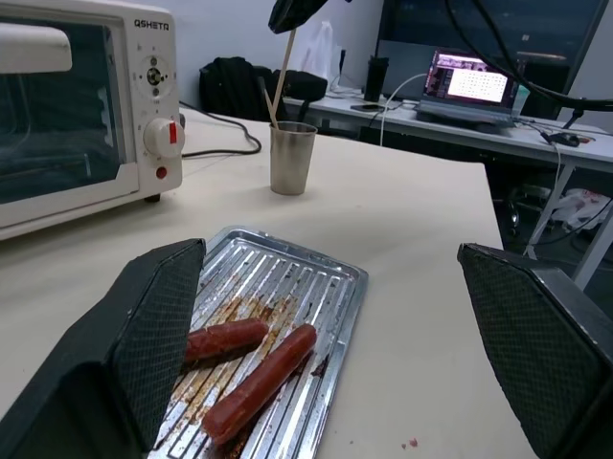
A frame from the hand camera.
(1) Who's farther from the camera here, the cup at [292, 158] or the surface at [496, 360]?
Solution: cup at [292, 158]
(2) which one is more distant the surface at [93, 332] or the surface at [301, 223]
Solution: surface at [301, 223]
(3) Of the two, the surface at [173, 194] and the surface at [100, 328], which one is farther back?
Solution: surface at [173, 194]
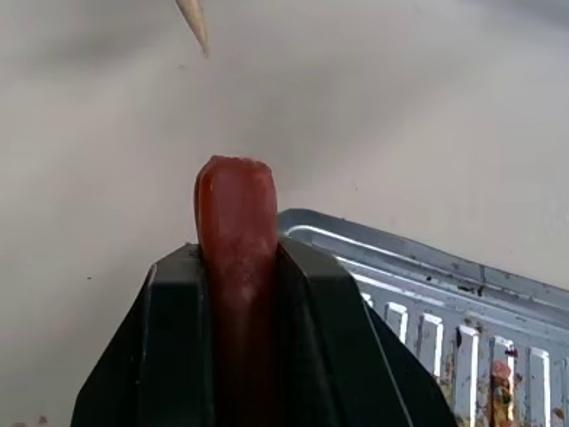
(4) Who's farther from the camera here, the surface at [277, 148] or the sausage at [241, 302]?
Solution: surface at [277, 148]
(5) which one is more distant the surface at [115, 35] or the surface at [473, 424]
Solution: surface at [115, 35]
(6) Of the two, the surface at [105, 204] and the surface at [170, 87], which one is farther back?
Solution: surface at [170, 87]
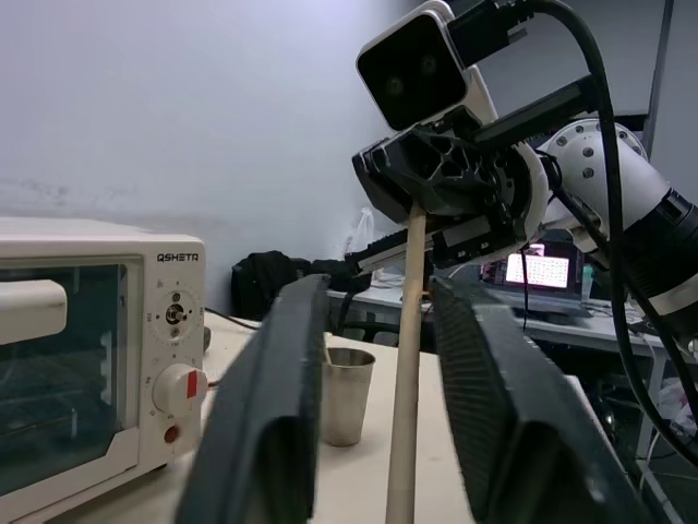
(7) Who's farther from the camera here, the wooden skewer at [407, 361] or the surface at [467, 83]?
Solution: surface at [467, 83]
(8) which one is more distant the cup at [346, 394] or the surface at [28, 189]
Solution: surface at [28, 189]
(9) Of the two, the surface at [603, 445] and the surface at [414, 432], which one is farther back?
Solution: surface at [414, 432]
